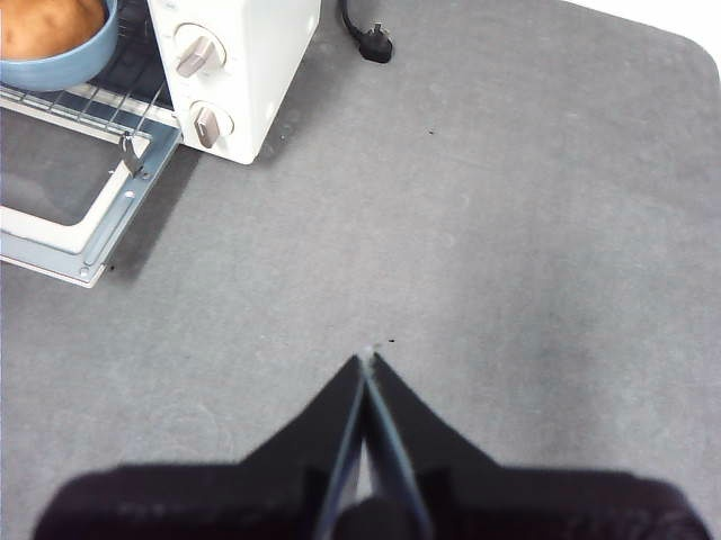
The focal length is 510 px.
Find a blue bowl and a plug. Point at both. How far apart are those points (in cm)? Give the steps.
Blue bowl: at (76, 66), depth: about 36.7 cm
Plug: at (376, 47), depth: about 58.3 cm
Difference across the image: about 24.5 cm
Depth difference = 58.3 - 36.7 = 21.6 cm
Total distance = sqrt(difference across the image^2 + depth difference^2) = sqrt(24.5^2 + 21.6^2) = 32.7 cm
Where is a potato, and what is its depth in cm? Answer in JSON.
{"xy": [41, 28], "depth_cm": 35.4}
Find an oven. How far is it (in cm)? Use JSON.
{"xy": [198, 73], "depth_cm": 37.7}
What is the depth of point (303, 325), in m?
0.446
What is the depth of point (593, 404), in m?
0.464
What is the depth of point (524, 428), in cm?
44.4
